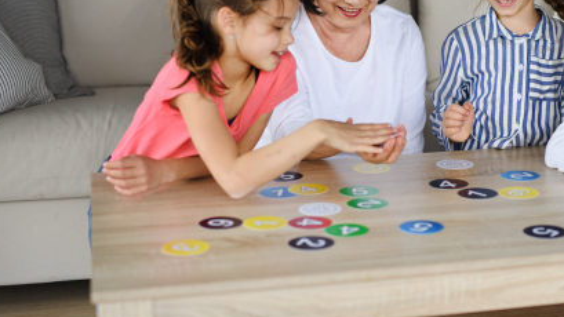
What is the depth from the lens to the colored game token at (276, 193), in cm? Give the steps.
Opposite edges: (260, 194), (296, 194)
Actual size across the view ≈ 6.0 cm
Size in pixels = 296 - 260 = 36 px
Focal length ≈ 780 px
Distance = focal length * actual size / size in pixels = 780 * 6.0 / 36 = 130.0 cm
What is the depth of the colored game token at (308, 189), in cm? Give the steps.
Opposite edges: (288, 189), (328, 189)
Actual size across the view ≈ 6.8 cm
Size in pixels = 328 - 288 = 40 px
Distance = focal length * actual size / size in pixels = 780 * 6.8 / 40 = 132.6 cm
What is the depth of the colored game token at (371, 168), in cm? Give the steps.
Opposite edges: (353, 167), (389, 169)
Actual size across the view ≈ 6.9 cm
Size in pixels = sqrt((389 - 353)^2 + (169 - 167)^2) = 36 px
Distance = focal length * actual size / size in pixels = 780 * 6.9 / 36 = 149.5 cm
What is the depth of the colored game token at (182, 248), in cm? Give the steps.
Opposite edges: (161, 247), (209, 247)
Actual size across the view ≈ 6.5 cm
Size in pixels = 209 - 161 = 48 px
Distance = focal length * actual size / size in pixels = 780 * 6.5 / 48 = 105.6 cm
